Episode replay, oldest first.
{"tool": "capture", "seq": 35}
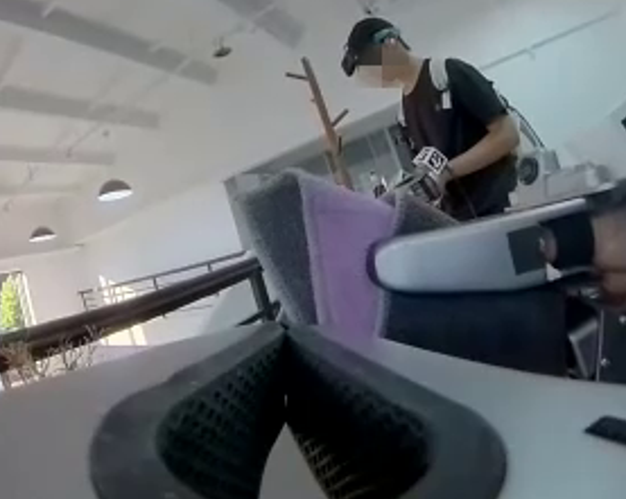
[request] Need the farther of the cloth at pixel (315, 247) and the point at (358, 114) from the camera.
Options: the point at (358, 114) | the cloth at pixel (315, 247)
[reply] the point at (358, 114)
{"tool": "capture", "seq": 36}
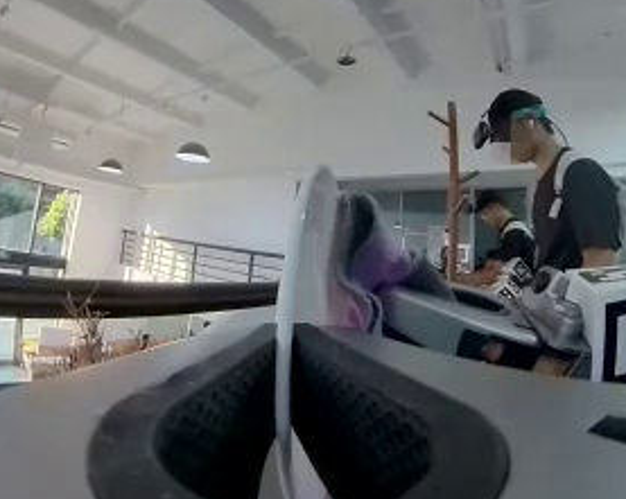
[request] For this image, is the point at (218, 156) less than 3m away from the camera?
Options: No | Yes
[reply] No
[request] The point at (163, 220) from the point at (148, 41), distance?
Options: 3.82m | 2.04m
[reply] 3.82m
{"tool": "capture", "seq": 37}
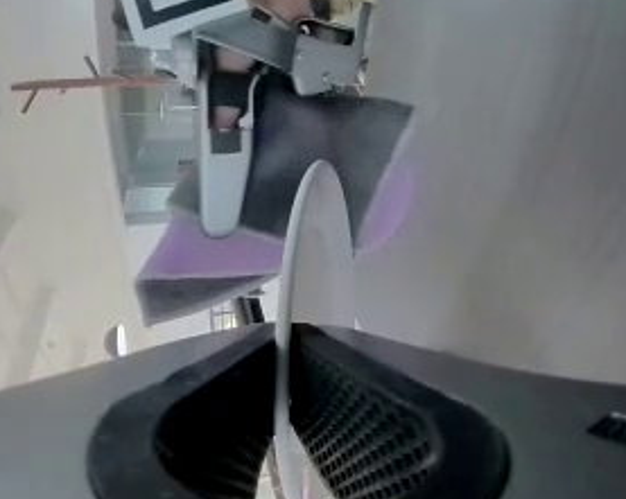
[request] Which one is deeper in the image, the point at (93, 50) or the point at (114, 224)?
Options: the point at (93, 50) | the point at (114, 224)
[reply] the point at (114, 224)
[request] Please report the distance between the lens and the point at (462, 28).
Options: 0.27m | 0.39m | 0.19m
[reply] 0.39m
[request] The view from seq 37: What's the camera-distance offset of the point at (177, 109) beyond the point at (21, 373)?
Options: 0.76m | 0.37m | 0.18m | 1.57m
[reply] 1.57m
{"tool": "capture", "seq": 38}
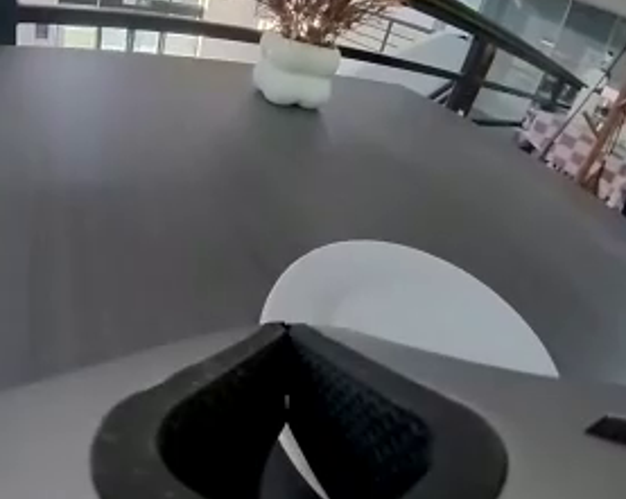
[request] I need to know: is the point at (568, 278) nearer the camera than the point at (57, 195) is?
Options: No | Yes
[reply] No
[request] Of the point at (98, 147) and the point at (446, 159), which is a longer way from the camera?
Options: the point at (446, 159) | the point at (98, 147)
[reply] the point at (446, 159)
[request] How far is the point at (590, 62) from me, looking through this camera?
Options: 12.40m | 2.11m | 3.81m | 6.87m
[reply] 3.81m
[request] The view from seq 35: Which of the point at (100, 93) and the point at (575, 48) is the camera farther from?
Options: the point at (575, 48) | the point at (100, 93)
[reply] the point at (100, 93)
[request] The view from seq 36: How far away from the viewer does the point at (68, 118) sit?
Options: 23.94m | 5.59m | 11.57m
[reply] 5.59m
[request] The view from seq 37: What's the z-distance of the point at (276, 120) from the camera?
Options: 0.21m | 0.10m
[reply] 0.21m
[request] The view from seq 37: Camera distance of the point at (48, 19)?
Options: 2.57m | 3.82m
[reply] 2.57m
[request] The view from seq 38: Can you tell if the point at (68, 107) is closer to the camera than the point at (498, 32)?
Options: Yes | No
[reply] Yes
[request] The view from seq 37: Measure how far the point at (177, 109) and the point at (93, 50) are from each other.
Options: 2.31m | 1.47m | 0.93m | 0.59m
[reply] 2.31m
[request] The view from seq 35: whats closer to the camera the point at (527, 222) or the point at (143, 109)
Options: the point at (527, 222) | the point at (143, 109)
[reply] the point at (527, 222)
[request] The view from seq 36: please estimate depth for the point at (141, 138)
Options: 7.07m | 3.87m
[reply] 7.07m
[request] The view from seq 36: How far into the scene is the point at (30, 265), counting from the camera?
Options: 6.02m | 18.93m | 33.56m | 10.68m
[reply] 6.02m
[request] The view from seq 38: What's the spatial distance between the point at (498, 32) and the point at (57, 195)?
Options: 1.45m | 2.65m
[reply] 1.45m
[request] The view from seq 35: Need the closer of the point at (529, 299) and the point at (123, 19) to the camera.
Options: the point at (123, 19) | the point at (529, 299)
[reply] the point at (529, 299)
